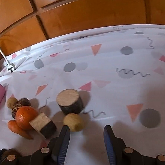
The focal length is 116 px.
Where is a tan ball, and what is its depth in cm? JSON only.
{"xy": [74, 122], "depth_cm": 14.2}
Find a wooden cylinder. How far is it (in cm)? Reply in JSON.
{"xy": [70, 103], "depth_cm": 15.6}
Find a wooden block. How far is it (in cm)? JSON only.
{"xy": [43, 123], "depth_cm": 13.9}
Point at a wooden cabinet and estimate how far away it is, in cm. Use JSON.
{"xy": [89, 4], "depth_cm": 28.7}
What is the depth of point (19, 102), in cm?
18.7
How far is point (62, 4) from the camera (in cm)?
29.2
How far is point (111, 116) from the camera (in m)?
0.153
